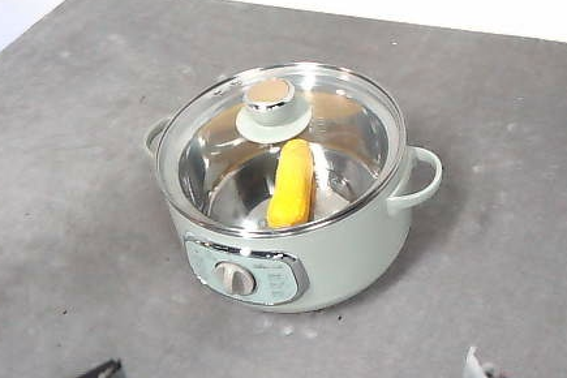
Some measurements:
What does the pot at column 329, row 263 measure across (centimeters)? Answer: 23.0 centimeters.
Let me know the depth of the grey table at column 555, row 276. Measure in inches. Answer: 22.9 inches.
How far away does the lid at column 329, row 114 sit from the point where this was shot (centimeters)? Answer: 60.4 centimeters.
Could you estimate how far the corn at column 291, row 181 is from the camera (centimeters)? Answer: 59.9 centimeters.
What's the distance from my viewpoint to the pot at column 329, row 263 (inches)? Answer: 20.5 inches.
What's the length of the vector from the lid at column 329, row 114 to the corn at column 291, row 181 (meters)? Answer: 0.081 meters.
